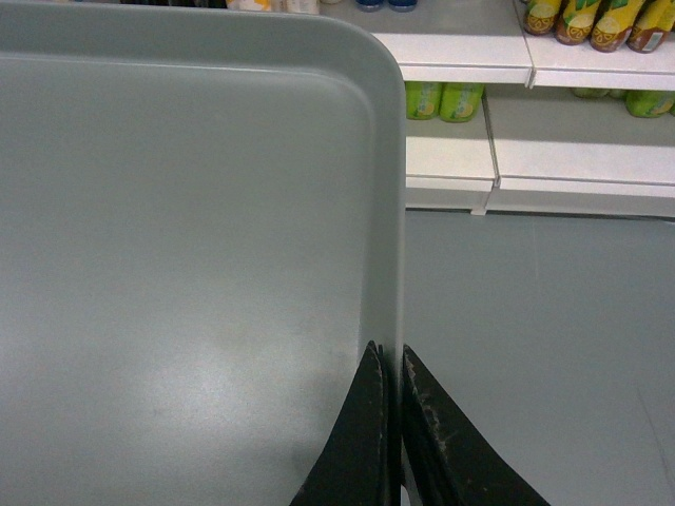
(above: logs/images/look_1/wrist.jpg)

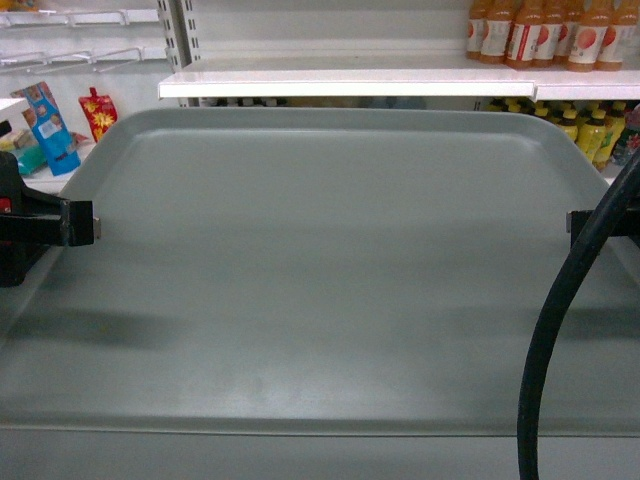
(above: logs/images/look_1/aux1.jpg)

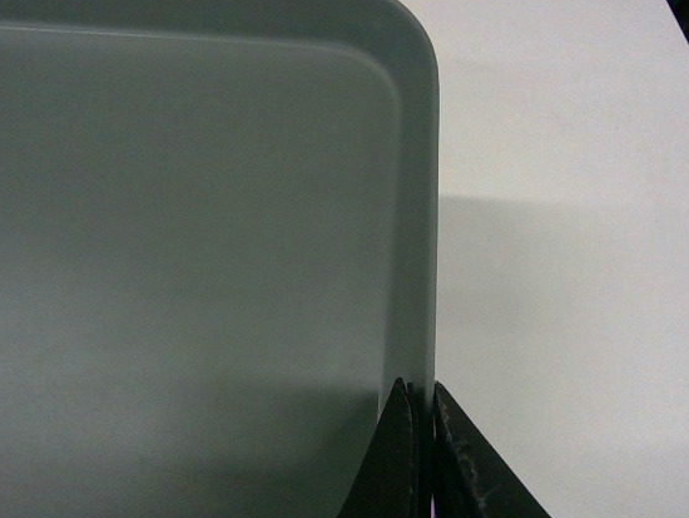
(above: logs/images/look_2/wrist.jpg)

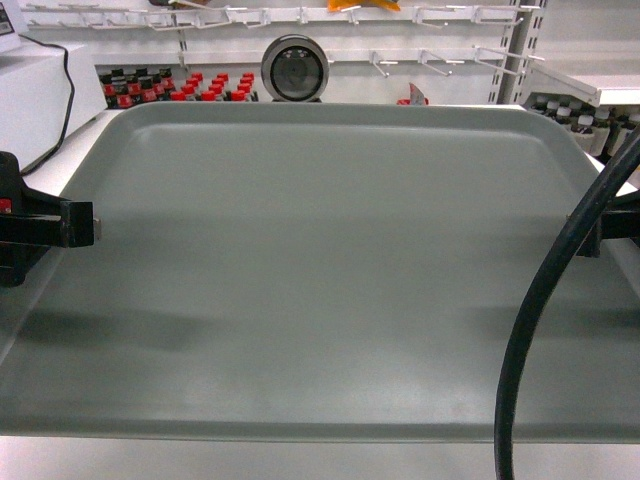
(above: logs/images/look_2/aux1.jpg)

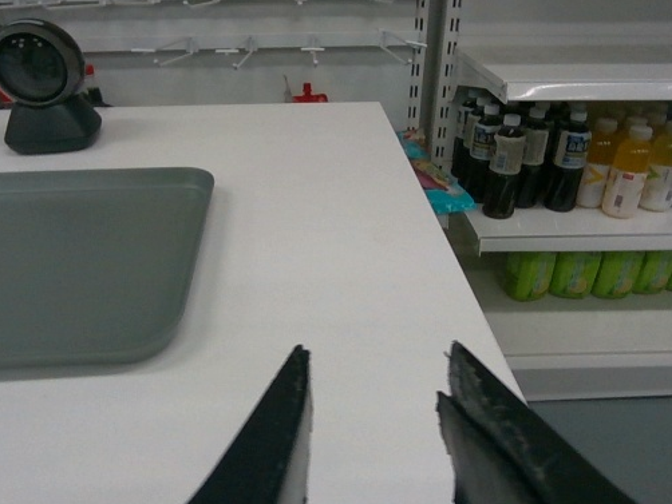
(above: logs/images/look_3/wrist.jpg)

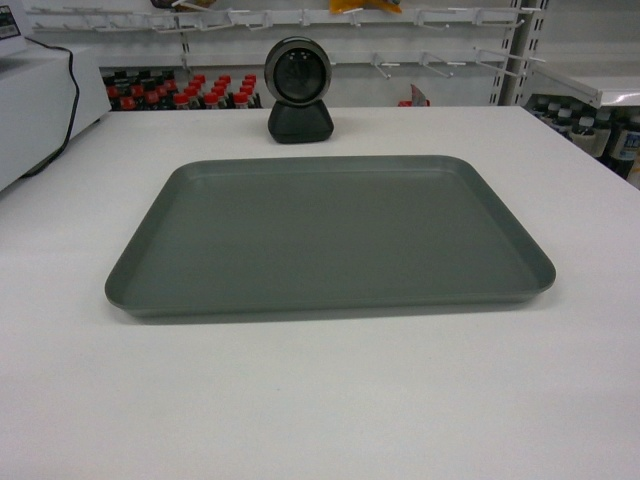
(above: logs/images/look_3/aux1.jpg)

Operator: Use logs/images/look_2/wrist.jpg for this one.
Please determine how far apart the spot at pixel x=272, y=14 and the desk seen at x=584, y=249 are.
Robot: 17.1 cm
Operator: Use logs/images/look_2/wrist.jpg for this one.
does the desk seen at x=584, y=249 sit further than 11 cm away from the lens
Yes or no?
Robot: yes
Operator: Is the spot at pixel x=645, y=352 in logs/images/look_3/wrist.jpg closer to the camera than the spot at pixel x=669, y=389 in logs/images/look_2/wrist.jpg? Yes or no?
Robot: no
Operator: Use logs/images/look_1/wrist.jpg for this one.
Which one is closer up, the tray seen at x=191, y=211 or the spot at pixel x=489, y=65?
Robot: the tray seen at x=191, y=211
